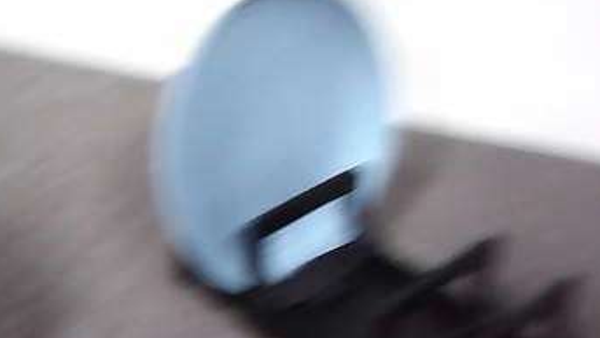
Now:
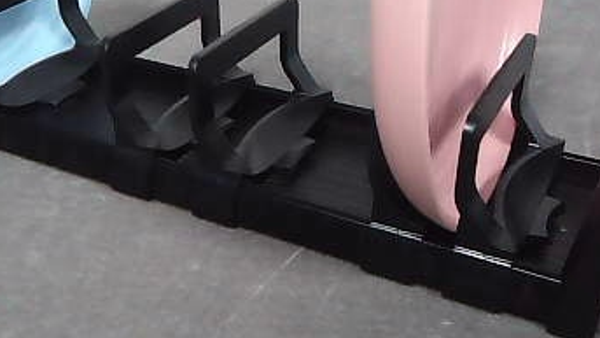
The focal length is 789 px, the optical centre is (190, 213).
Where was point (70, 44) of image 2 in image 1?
[348, 239]
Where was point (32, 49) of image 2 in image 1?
[313, 243]
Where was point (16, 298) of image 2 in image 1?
out of view
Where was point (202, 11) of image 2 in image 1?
[474, 264]
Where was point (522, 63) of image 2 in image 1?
out of view
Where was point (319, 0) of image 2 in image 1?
out of view
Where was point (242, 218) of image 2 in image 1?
out of view
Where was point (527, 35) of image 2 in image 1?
out of view
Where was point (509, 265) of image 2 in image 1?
out of view
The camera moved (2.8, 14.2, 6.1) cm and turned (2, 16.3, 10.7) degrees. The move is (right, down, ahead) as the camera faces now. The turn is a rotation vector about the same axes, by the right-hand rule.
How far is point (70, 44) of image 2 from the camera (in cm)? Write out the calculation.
Same point in image 1: (348, 239)
Lens distortion: small
Without the rotation = (348, 239) rotated by (-2, -16.3, -10.7) degrees = (127, 257)
Disparity in y = 257 - 44 = 213 px
Pixels from centre = 257 - 213 = 44 px
Depth = (focal length * move down - pixels from centre * move ahead) / disparity = (789 * 14.2 - 44 * 6.1) / 213 = (11203.8 - 268.4) / 213 = 10935.4 / 213 = 51.3 cm
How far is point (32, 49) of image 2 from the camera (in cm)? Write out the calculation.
Same point in image 1: (313, 243)
Lens distortion: small
Without the rotation = (313, 243) rotated by (-2, -16.3, -10.7) degrees = (94, 268)
Disparity in y = 268 - 49 = 219 px
Pixels from centre = 268 - 213 = 55 px
Depth = (focal length * move down - pixels from centre * move ahead) / disparity = (789 * 14.2 - 55 * 6.1) / 219 = (11203.8 - 335.5) / 219 = 10868.3 / 219 = 49.6 cm
